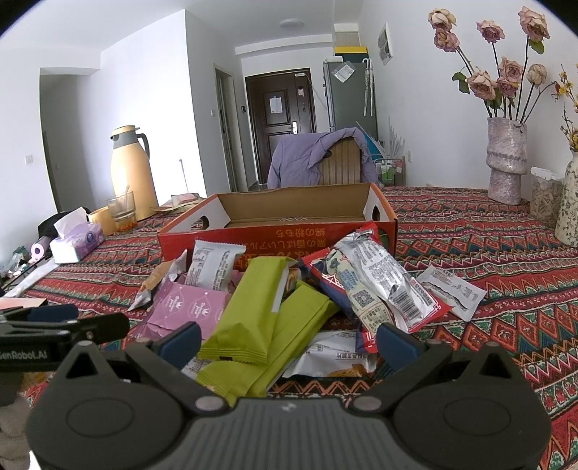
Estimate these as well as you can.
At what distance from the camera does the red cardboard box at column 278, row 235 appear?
1.1 feet
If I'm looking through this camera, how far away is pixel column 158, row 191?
9.4 feet
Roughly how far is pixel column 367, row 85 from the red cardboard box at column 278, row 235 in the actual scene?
10.1 feet
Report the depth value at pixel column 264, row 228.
1.1 feet
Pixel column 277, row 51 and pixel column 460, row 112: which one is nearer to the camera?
pixel column 460, row 112
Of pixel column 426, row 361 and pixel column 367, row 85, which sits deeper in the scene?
pixel column 367, row 85
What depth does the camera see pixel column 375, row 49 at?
6.6 feet
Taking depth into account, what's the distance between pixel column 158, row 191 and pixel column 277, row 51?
10.6 feet
